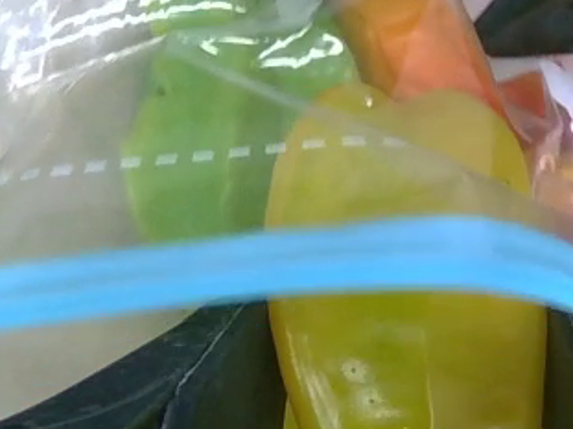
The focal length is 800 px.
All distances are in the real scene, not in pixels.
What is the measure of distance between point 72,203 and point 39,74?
0.035 metres

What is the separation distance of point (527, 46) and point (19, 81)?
0.133 metres

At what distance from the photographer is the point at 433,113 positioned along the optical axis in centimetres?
14.0

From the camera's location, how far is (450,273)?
11.6cm

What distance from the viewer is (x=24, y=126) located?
223 millimetres

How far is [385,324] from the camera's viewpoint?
0.117 m

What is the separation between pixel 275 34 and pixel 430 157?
6.2cm

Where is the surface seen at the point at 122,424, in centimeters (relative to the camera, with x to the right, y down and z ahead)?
(-1.5, 2.0, 8.2)

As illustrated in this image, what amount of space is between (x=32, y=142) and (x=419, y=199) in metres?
0.129

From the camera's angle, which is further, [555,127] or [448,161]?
[555,127]

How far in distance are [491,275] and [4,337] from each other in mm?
142

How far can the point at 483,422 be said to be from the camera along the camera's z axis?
0.113m

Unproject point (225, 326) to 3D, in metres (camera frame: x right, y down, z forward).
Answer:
(-0.007, 0.015, 0.113)

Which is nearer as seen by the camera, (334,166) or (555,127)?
(334,166)

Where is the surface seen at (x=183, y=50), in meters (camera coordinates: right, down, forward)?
(-0.023, -0.038, 0.188)

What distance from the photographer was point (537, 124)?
0.631 ft

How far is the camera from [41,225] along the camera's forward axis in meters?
0.221

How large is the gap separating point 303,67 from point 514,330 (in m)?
0.082

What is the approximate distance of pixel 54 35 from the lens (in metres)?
0.226

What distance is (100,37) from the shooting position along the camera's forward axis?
22.5 centimetres
